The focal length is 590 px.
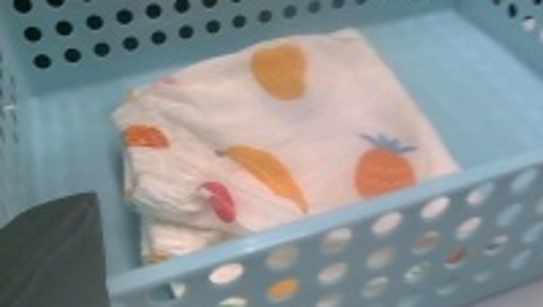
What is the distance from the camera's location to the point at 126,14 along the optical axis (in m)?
0.31

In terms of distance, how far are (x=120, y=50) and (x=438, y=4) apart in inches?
7.61

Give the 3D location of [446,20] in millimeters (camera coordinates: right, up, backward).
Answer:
(108, 82, -363)

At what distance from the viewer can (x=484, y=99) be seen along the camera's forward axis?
30.3 centimetres

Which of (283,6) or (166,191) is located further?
(283,6)

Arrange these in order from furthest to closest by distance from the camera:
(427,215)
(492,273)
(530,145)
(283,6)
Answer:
(283,6)
(530,145)
(492,273)
(427,215)

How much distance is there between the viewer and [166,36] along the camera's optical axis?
12.66 inches

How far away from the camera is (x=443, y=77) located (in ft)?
1.05

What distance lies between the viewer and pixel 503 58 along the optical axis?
33.0 cm

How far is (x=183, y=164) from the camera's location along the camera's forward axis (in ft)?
0.79

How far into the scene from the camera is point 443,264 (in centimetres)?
18.4

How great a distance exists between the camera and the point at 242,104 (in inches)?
10.85

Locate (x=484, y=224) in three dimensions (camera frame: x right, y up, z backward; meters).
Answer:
(0.065, -0.021, -0.175)

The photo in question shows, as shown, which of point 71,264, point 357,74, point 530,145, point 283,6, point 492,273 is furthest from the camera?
point 283,6

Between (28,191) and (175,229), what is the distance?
8.2cm

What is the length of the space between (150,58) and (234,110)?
0.255 feet

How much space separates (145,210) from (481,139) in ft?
0.53

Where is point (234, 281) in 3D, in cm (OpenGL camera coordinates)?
(-0.9, -3.3, -15.1)

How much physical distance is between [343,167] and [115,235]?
3.94 inches

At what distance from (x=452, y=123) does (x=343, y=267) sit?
0.15m

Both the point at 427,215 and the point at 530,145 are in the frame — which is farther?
the point at 530,145

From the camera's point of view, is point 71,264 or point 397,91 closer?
point 71,264

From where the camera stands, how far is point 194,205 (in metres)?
0.22
